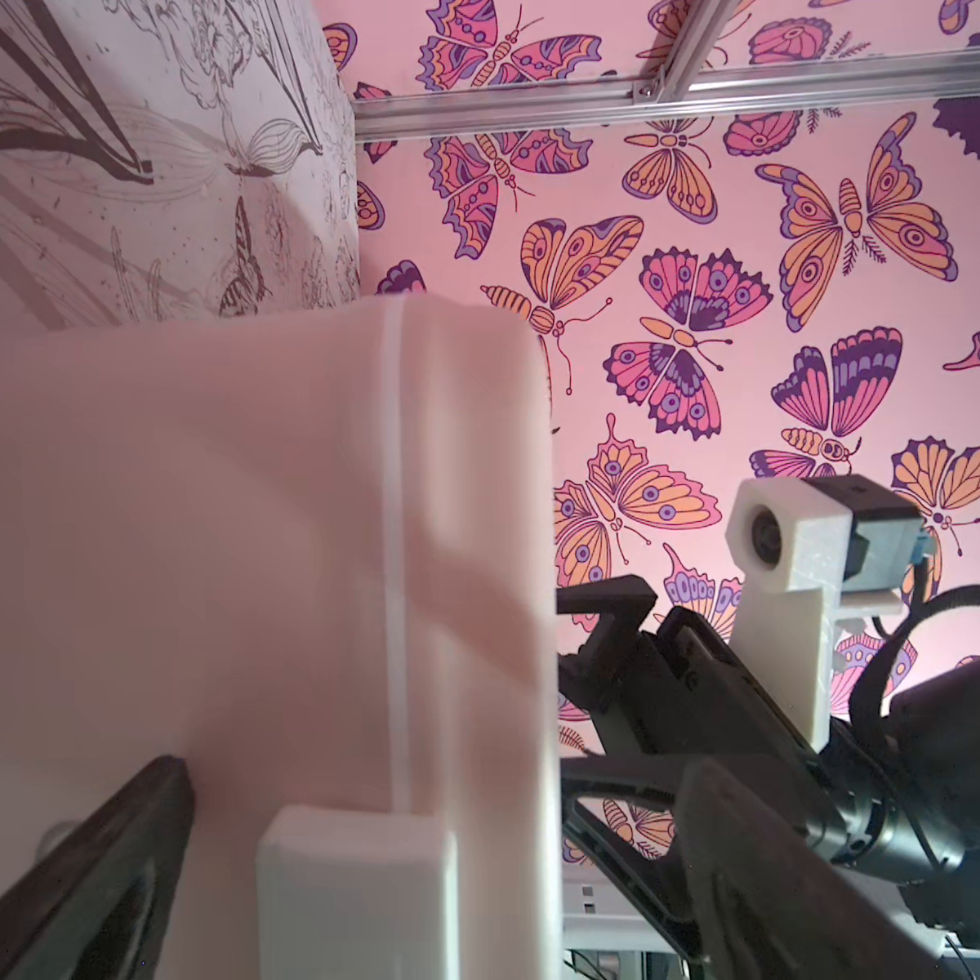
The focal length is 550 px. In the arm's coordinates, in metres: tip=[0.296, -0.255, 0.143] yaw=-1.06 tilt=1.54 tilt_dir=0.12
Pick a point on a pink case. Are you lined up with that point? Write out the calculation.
Pink case: at (202, 542)
Going straight down, the gripper lands at: (34, 801)
Gap right in the image: about -0.032 m (measured parallel to the ground, though from here the point appears right of the landing spot)
Gap up in the image: about 0.029 m
Image right, in the arm's axes = (cos(yaw), sin(yaw)) = (cos(-1.06), sin(-1.06)) = (0.489, -0.872)
Image up, in the arm's axes = (-sin(yaw), cos(yaw)) = (0.872, 0.489)
Move = gap right * image right + gap up * image up = -0.032 * (0.489, -0.872) + 0.029 * (0.872, 0.489) = (0.010, 0.042) m
Goal = tip + move = (0.296, -0.255) + (0.010, 0.042) = (0.306, -0.213) m
Length of the move = sqrt(0.010^2 + 0.042^2) = 0.043 m
Lined up (within 0.02 m)? 0.043 >= 0.02, so no
